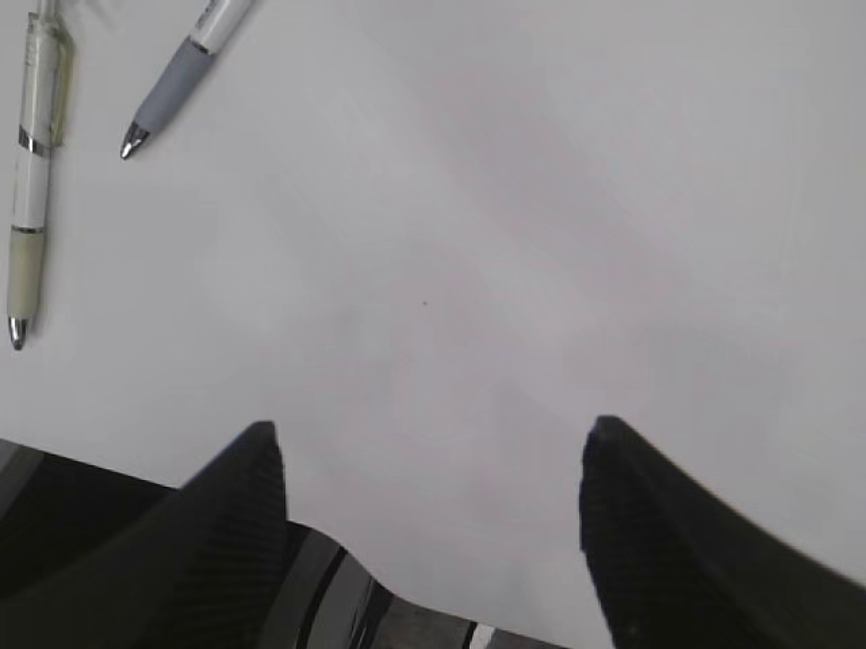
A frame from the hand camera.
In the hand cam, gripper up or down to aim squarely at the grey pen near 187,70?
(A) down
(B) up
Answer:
(B) up
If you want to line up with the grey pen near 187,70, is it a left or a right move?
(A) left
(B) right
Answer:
(A) left
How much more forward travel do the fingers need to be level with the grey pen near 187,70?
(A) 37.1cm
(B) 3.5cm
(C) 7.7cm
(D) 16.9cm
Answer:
(D) 16.9cm
